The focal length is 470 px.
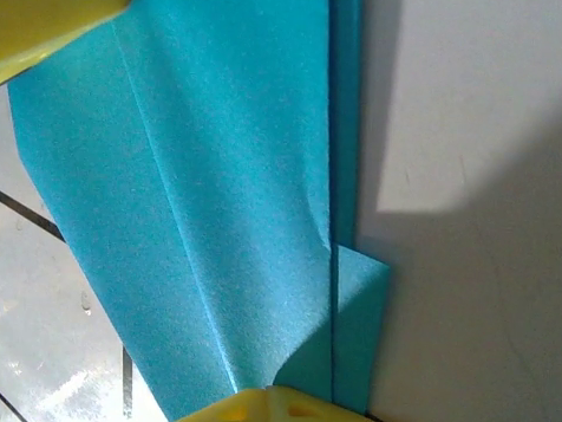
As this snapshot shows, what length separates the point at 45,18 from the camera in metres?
0.070

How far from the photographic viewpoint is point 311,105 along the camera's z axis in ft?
0.223

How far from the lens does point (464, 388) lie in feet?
0.221

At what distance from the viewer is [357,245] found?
7.2cm

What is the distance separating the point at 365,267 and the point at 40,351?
0.131m

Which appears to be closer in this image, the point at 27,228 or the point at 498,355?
the point at 498,355

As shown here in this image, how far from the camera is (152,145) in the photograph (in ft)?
0.296

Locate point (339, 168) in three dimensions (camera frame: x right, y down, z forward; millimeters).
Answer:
(8, -6, 69)

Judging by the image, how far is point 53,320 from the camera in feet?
0.459

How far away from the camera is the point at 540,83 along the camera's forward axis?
54 millimetres

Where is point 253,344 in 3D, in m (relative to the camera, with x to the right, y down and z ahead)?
(-0.005, 0.025, 0.087)

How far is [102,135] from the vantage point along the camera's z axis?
0.328ft

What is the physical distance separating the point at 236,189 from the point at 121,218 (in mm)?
38

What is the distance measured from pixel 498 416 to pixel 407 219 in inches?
1.21

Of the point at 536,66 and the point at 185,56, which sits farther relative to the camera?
the point at 185,56

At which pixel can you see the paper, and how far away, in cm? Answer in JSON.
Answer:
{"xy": [211, 190], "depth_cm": 8.3}

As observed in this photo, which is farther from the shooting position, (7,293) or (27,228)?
(7,293)

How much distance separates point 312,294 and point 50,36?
0.189 ft
